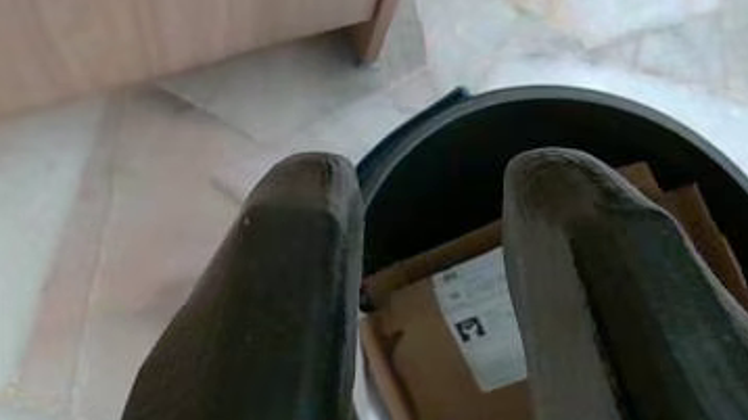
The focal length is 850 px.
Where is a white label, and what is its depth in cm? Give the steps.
Location: (473, 297)
Edge pixels: (464, 262), (505, 385)
Span in pixels = sqrt((505 - 464)**2 + (385 - 262)**2) = 130 px
Actual span ~ 8.9 cm
Distance = focal length * actual span / span in pixels = 850 * 8.9 / 130 = 58.2 cm
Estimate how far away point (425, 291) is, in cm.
62.5
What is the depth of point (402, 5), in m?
0.85
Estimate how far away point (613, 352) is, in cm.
6.4
